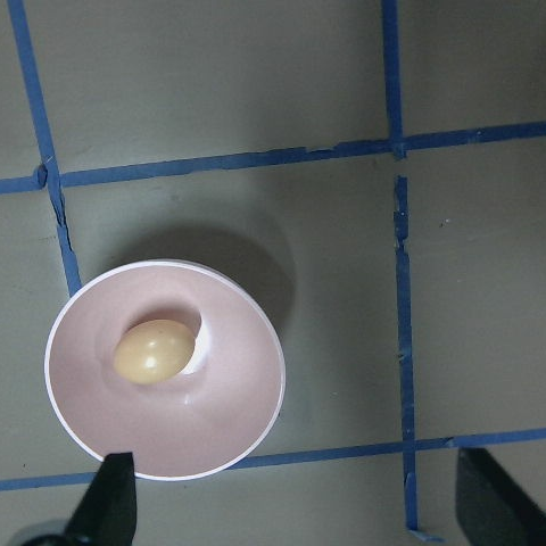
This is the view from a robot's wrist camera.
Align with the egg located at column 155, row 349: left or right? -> left
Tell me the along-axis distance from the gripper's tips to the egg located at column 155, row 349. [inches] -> 7.7
